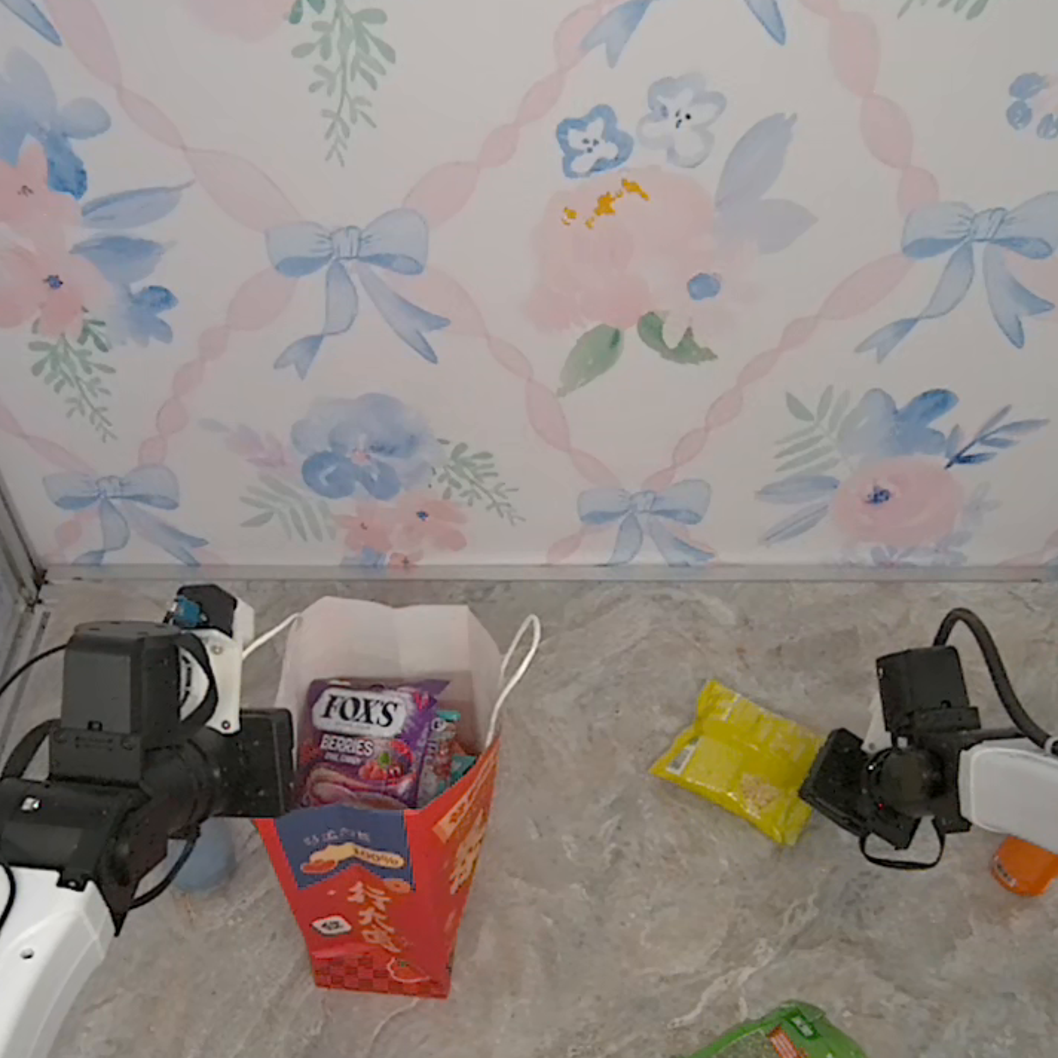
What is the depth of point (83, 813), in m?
0.53
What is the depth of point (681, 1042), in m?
0.90
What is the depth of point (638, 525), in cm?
122.9
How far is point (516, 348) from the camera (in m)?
1.06
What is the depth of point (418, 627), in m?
0.85
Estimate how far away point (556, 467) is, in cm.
116.8
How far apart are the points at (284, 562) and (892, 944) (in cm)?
74.4
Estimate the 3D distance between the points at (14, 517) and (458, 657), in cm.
60.1
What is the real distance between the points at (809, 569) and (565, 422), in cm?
34.9
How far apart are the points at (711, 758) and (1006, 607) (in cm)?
42.2
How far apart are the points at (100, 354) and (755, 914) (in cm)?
80.0
